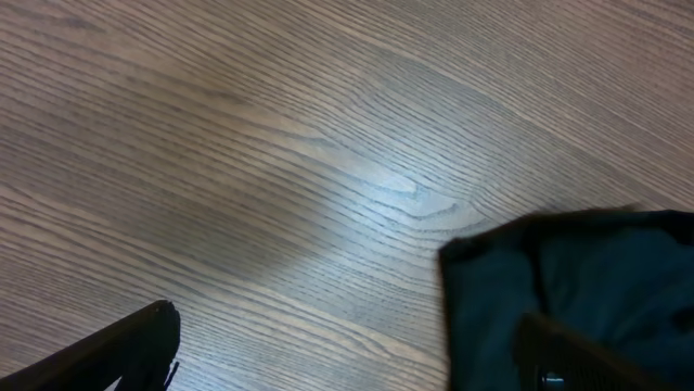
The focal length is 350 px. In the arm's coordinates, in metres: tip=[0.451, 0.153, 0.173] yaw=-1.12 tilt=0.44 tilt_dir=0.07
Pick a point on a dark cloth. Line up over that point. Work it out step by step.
Dark cloth: pixel (593, 267)
Spot straight below the gripper: (306, 229)
Offset right in the image ≈ 0.248 m
Offset up in the image ≈ -0.037 m
Image right, in the arm's axes = (cos(yaw), sin(yaw)) = (cos(-1.12), sin(-1.12)) = (0.436, -0.900)
Image up, in the arm's axes = (-sin(yaw), cos(yaw)) = (0.900, 0.436)
Move = offset right * image right + offset up * image up = 0.248 * (0.436, -0.900) + (-0.037) * (0.900, 0.436) = (0.075, -0.239) m
Goal = tip + move = (0.451, 0.153) + (0.075, -0.239) = (0.526, -0.086) m
Distance to move = sqrt(0.075^2 + (-0.239)^2) = 0.250 m
Lined up to begin with (within 0.02 m)? 0.250 >= 0.02, so no
